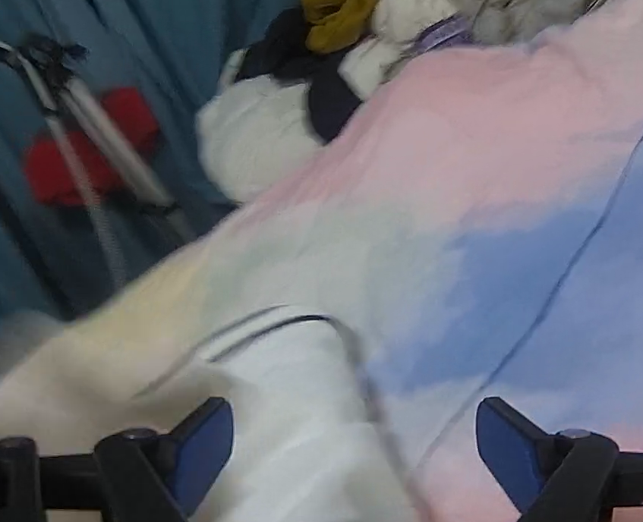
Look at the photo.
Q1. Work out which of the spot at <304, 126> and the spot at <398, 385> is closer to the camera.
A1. spot at <398, 385>

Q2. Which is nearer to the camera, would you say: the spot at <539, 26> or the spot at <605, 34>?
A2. spot at <605, 34>

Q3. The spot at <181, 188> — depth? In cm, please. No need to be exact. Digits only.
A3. 155

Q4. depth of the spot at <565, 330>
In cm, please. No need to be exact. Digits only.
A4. 29

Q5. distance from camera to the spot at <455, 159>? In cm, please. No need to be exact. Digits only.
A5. 44

